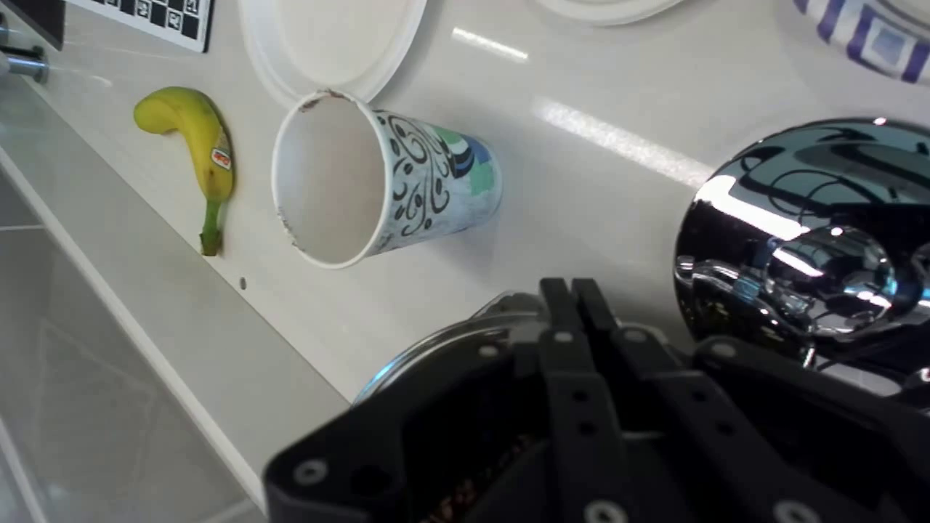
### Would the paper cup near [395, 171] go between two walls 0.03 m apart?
no

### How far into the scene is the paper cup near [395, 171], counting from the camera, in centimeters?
approximately 23.8 cm

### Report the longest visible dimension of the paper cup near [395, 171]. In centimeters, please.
approximately 11.2 cm

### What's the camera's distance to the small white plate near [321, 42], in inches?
approximately 16.3 in

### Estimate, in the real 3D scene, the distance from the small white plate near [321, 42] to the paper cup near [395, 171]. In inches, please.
approximately 9.2 in

